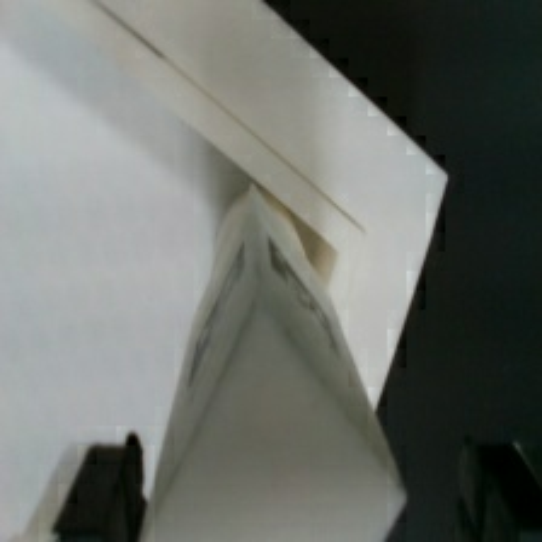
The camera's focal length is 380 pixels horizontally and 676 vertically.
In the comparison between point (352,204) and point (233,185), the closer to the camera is point (352,204).
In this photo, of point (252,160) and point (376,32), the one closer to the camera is point (252,160).
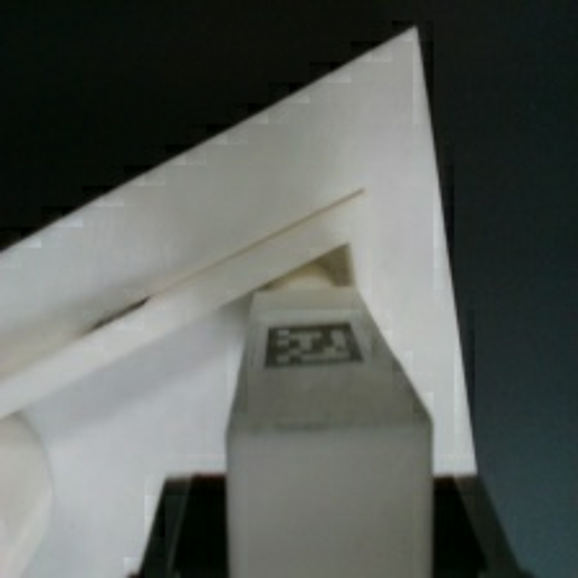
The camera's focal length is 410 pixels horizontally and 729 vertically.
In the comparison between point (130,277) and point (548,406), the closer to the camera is point (130,277).
